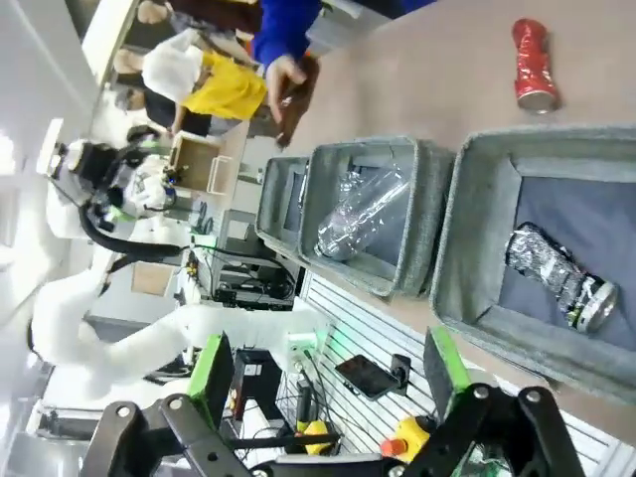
**Would you say point column 178, row 57 sits under 100 cm away from the camera? (yes/no)**
no

**How far does point column 529, row 348 lie from the point of view of this shot? Reply in plain English.**
Along the camera's viewing axis, point column 529, row 348 is 34 cm out.

**If I'm looking through this camera, how far away is point column 267, row 435? Reply in plain English.**
From the lens, point column 267, row 435 is about 100 cm away.

**Which is closer to the camera if you compare point column 575, row 57 and point column 208, row 196? Reply in plain English.**
Between point column 575, row 57 and point column 208, row 196, the one closer to the camera is point column 575, row 57.

**how far apart point column 27, row 100 and point column 575, row 57
Reply in plain English.**
The real-world distance between point column 27, row 100 and point column 575, row 57 is approximately 345 cm.

**Estimate the camera's range to point column 27, row 100. Reply in plain English.**
The distance between the lens and point column 27, row 100 is 214 cm.

**What's the camera depth reading for point column 14, row 287? Reply in plain English.**
From the viewpoint of this photo, point column 14, row 287 is 244 cm away.

